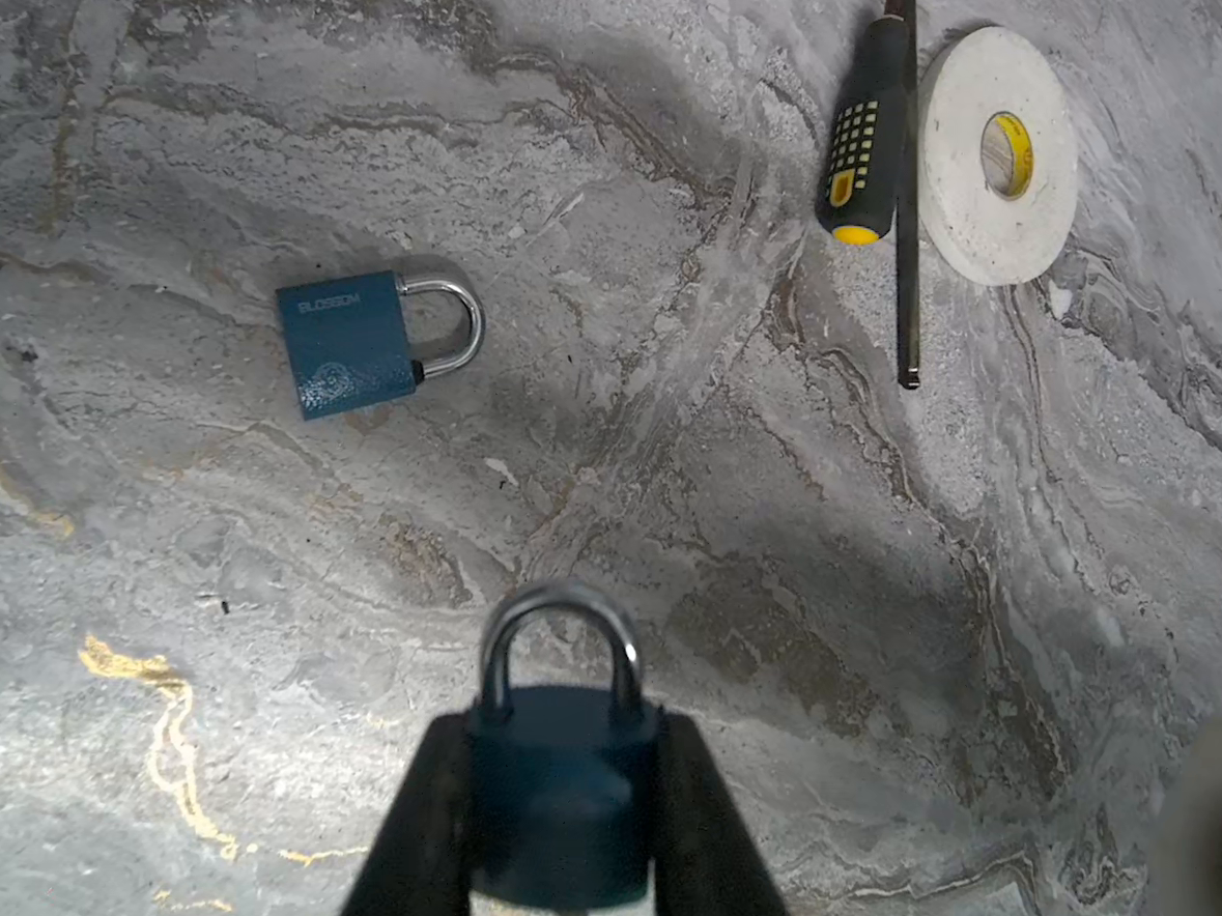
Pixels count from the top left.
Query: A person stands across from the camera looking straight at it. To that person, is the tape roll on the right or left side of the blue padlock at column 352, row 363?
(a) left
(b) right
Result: a
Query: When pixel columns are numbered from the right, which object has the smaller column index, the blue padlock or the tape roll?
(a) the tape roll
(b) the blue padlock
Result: a
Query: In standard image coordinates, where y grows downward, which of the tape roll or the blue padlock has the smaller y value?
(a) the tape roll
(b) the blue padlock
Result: a
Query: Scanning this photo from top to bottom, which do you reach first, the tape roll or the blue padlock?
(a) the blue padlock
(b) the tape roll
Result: b
